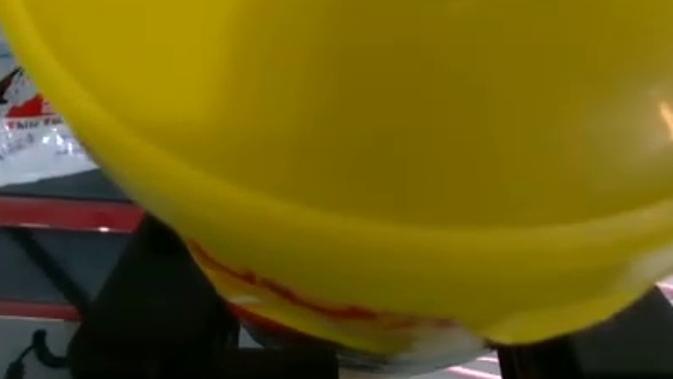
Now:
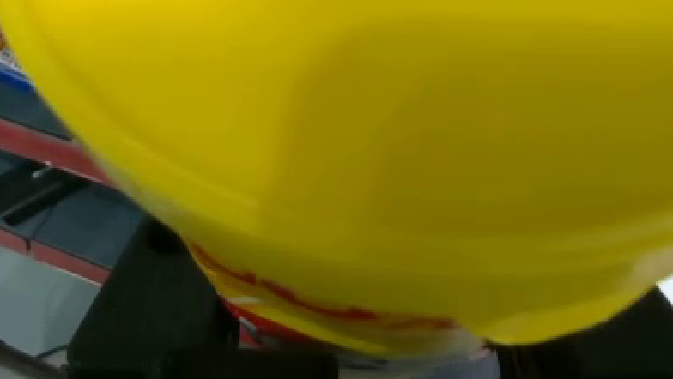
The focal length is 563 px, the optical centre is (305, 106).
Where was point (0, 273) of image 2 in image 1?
out of view
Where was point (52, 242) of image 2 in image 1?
out of view
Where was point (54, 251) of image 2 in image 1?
out of view
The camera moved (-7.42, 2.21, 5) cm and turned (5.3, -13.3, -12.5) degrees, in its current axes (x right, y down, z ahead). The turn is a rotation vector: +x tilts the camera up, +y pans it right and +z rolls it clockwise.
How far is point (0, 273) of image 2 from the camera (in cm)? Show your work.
In image 1: out of view, so can't triangulate
Depth ≈ 112.6 cm
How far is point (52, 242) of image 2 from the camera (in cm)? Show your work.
In image 1: out of view, so can't triangulate
Depth ≈ 105.4 cm
